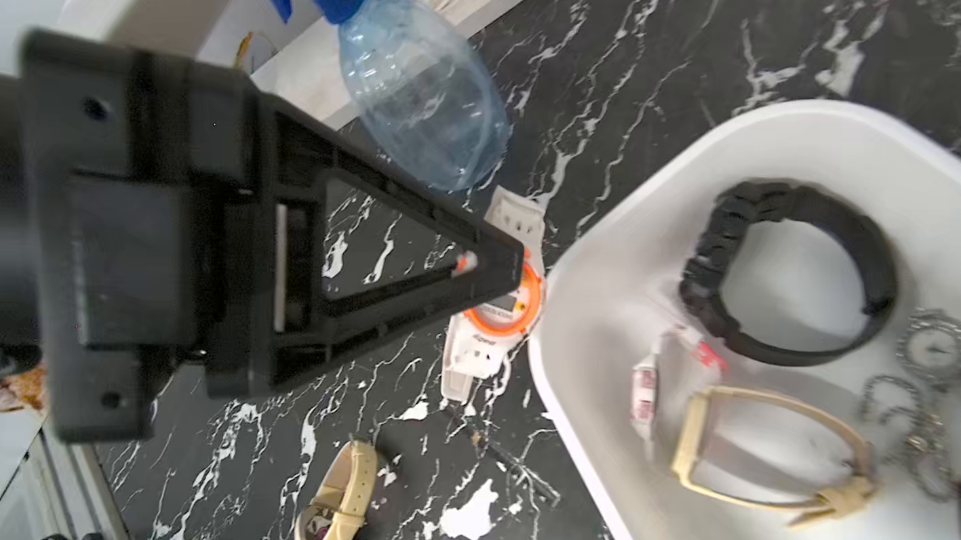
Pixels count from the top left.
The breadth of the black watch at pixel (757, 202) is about 84 mm.
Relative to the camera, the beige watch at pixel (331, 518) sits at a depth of 287 mm.
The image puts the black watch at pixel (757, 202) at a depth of 203 mm.
